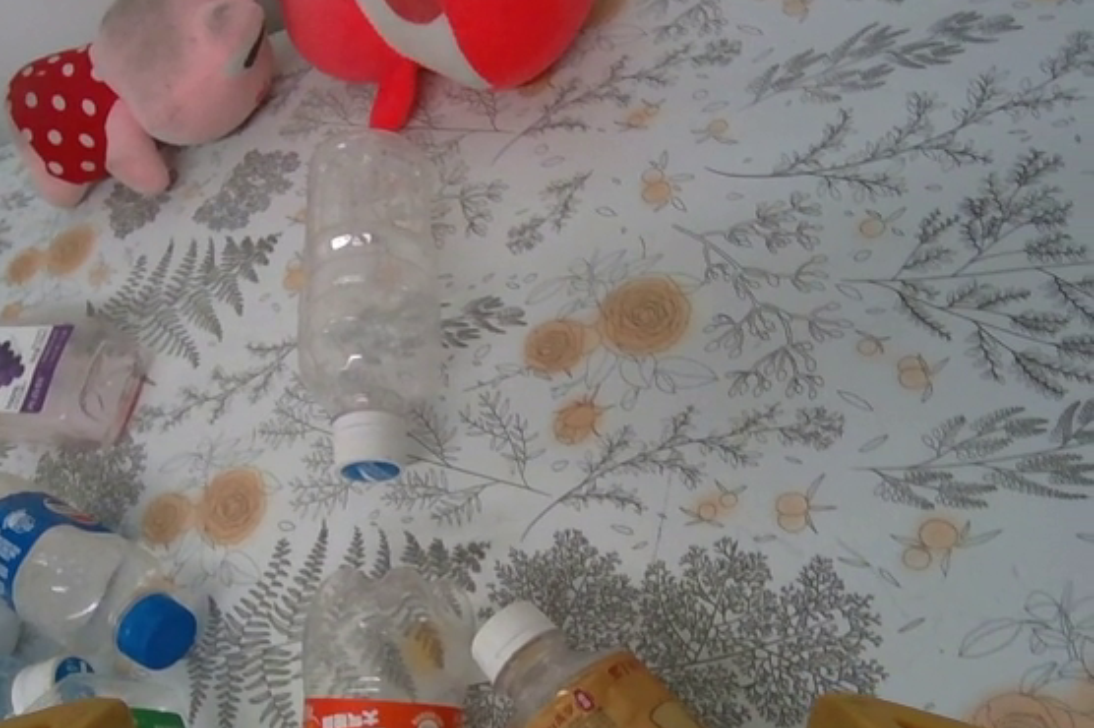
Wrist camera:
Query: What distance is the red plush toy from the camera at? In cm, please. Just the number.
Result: 36.0
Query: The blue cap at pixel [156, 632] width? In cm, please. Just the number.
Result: 2.9
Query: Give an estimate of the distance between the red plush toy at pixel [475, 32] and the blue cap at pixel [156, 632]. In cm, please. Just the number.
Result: 30.7
